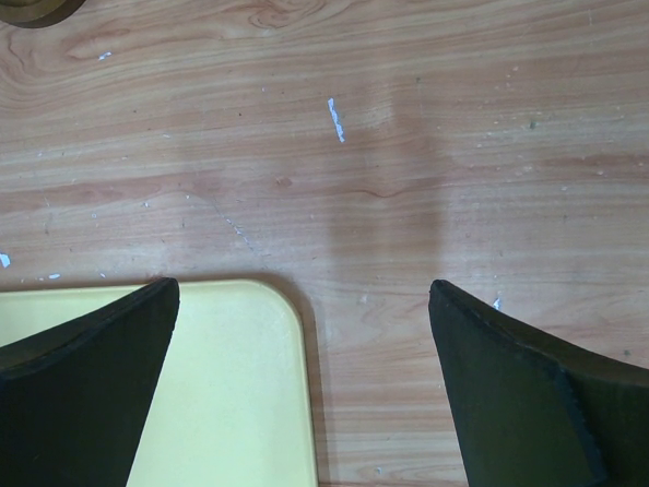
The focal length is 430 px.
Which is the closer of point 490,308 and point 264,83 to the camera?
point 490,308

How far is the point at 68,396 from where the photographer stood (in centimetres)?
8.5

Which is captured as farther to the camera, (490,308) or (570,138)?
(570,138)

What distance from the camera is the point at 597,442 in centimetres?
6.2

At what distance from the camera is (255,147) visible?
25.6cm

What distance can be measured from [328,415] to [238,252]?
0.381 ft

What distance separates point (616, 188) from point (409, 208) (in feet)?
0.36

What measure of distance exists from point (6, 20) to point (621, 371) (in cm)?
35.9

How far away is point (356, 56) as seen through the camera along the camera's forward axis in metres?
0.24

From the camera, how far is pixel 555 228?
0.23 m

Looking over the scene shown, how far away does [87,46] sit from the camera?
10.50 inches

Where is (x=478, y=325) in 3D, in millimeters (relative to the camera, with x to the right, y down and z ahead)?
(38, 21, 106)

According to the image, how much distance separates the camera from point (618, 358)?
235mm

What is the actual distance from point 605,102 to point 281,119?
0.18m

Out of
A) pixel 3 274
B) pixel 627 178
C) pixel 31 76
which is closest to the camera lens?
pixel 627 178

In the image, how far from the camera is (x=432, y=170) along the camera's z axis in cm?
24.0

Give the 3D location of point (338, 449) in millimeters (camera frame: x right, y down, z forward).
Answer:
(9, 129, 268)

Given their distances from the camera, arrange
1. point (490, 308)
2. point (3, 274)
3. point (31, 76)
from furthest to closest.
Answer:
point (3, 274) > point (31, 76) > point (490, 308)

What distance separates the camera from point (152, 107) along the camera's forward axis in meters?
0.26

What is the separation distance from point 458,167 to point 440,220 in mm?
31

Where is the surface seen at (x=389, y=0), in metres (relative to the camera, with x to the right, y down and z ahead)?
(0.036, -0.136, 0.234)

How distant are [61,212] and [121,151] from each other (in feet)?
0.20

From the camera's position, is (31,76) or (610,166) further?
(31,76)
